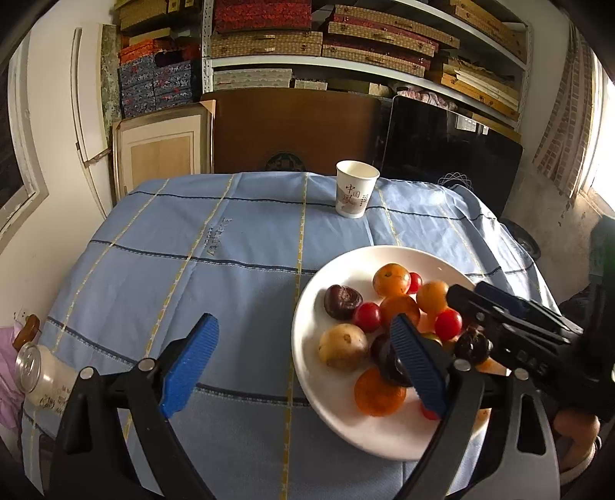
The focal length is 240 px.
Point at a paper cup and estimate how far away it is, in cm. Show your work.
Location: (356, 189)
Edge pixels: (336, 189), (373, 189)
Apparent size = 373 - 336 = 37 px
True size: about 6.1 cm
Depth = focal length * true size / apparent size = 240 * 6.1 / 37 = 39.6 cm
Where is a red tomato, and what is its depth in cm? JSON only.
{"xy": [367, 316], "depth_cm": 21.7}
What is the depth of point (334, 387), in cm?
19.1
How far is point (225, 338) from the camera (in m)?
0.228
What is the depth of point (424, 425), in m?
0.158
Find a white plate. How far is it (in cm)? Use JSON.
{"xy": [346, 423], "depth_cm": 15.2}
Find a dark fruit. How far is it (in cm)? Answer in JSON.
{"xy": [342, 302], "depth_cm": 24.0}
